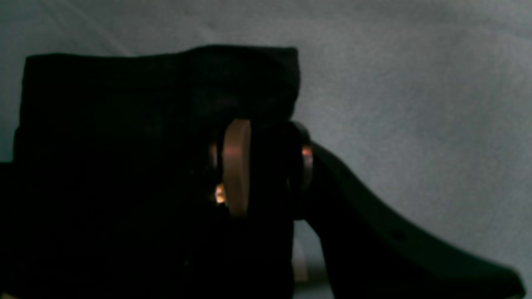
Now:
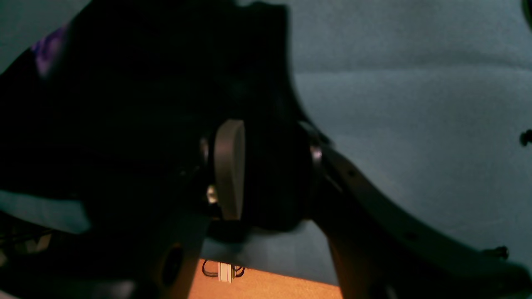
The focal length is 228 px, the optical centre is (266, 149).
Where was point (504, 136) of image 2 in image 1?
out of view
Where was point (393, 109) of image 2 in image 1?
out of view
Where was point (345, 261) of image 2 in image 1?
on the gripper
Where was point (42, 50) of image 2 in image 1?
out of view
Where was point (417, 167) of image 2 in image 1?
out of view
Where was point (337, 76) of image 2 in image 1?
out of view
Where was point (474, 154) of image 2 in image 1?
out of view
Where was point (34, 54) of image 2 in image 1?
out of view
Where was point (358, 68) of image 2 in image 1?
out of view
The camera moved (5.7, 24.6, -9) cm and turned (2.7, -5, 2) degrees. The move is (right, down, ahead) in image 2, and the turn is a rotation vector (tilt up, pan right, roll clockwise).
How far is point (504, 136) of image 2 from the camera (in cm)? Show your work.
Match in image 1: out of view, so can't triangulate
Depth ≈ 15.5 cm
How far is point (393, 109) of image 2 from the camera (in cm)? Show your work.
Match in image 1: out of view, so can't triangulate
Depth ≈ 17.0 cm
